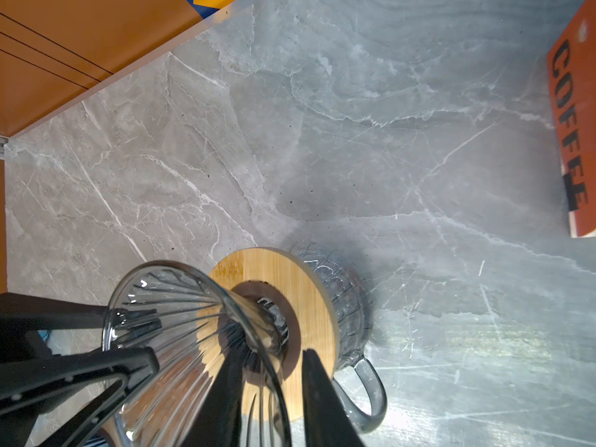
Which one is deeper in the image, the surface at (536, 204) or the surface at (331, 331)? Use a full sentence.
Comparing how far the surface at (331, 331) and the surface at (536, 204) are from the camera, the farther is the surface at (536, 204).
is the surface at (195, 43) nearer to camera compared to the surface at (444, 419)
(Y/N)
N
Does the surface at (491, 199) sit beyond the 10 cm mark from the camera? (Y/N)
Y
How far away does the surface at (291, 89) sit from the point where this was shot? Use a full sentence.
The depth of the surface at (291, 89) is 27.0 cm.
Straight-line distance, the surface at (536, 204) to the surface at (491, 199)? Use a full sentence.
The distance from the surface at (536, 204) to the surface at (491, 199) is 2.6 cm.
